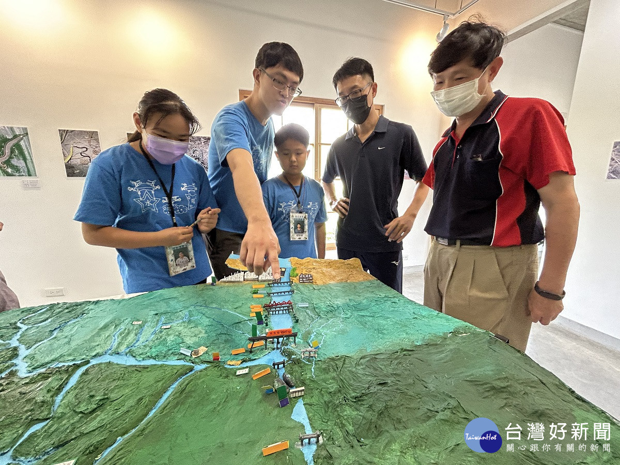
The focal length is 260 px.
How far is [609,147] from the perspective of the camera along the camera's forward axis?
213 cm

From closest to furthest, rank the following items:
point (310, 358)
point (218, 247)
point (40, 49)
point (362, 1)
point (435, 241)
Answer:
point (310, 358) → point (435, 241) → point (218, 247) → point (40, 49) → point (362, 1)

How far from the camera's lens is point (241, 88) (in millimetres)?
2939

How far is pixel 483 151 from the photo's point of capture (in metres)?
1.01

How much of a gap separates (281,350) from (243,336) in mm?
165

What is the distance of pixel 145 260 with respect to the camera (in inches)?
50.4

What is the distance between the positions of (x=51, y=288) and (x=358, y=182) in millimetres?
3314

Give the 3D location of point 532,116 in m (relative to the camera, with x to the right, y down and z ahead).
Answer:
(0.76, -0.40, 0.90)

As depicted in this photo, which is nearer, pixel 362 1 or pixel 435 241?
pixel 435 241

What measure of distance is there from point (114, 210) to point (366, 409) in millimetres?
1254

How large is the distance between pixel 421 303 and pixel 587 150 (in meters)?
2.04

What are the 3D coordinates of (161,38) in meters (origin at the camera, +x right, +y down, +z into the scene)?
(-1.48, -1.93, 2.63)

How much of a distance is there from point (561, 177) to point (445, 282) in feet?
1.81

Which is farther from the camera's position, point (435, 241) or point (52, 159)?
point (52, 159)

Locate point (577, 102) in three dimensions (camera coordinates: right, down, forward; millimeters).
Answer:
(2330, -1135, 2297)

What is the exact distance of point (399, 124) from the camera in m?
1.61

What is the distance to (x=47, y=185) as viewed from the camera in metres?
2.59

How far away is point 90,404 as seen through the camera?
646 millimetres

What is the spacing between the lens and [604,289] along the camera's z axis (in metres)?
2.22

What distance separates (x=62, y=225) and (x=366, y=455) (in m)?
3.46

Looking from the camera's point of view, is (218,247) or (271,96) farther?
(218,247)

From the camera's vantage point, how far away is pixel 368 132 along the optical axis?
164cm

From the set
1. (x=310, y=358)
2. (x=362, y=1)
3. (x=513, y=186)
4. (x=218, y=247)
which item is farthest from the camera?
(x=362, y=1)
